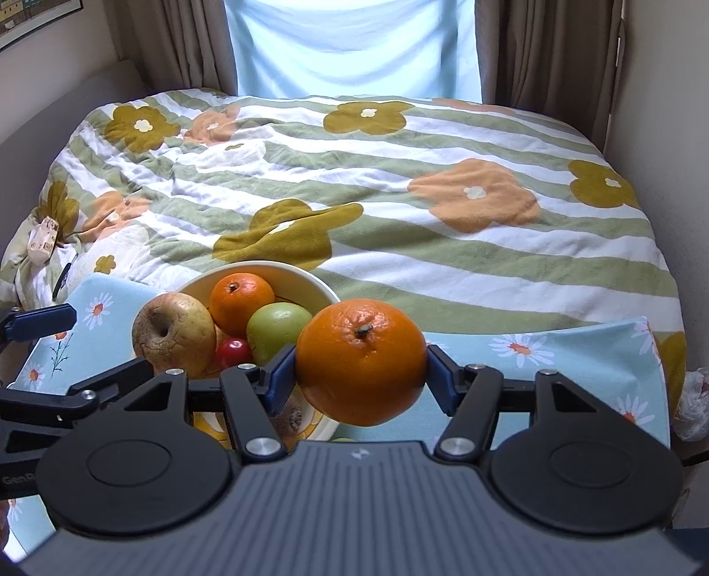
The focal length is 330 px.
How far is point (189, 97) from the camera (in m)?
1.196
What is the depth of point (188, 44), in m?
1.082
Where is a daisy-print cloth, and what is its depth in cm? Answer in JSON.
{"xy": [575, 355], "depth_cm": 24.7}
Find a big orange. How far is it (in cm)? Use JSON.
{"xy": [361, 360], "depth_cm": 11.2}
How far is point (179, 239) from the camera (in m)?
0.672
